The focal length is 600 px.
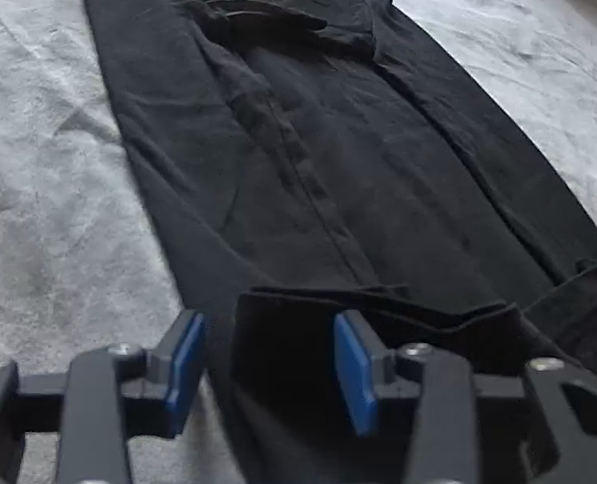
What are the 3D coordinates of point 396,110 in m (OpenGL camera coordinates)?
(0.057, 0.075, -0.333)

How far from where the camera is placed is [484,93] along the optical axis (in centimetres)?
38.7

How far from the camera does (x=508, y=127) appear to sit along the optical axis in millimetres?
369

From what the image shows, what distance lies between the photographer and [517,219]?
1.009 feet

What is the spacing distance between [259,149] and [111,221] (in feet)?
0.269

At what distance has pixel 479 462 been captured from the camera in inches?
2.79

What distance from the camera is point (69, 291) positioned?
0.172m

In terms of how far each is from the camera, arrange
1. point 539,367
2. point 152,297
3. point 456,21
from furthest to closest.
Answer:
point 456,21 > point 152,297 > point 539,367

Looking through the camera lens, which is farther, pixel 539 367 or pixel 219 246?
pixel 219 246

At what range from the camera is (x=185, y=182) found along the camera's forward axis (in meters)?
0.224

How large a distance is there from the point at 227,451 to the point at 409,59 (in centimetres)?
30.5

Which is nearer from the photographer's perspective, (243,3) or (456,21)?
(243,3)

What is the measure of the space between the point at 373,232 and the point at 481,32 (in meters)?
0.354

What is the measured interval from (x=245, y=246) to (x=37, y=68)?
11.9cm

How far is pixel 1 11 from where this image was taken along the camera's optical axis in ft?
0.805

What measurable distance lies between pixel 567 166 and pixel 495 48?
0.171m

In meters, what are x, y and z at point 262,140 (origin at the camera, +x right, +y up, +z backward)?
(-0.015, 0.044, -0.257)

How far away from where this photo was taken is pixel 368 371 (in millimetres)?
109

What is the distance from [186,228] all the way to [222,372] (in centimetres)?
5.9

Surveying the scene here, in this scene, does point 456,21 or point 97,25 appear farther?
point 456,21

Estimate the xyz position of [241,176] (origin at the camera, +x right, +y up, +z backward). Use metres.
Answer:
(-0.023, 0.026, -0.241)

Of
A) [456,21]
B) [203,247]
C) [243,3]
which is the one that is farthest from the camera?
[456,21]

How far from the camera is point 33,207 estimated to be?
0.185 meters
